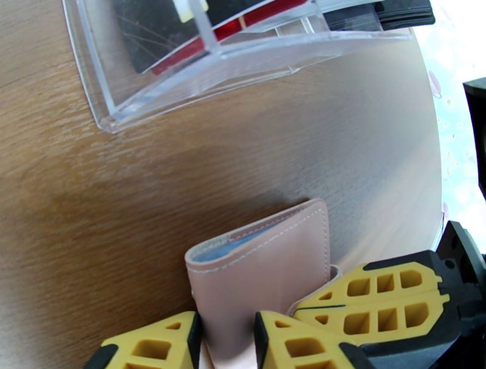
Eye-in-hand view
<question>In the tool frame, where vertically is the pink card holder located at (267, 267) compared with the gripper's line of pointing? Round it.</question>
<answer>2 cm up</answer>
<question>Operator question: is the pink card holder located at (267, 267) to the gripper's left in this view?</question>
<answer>no</answer>
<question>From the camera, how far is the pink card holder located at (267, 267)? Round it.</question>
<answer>9 cm</answer>
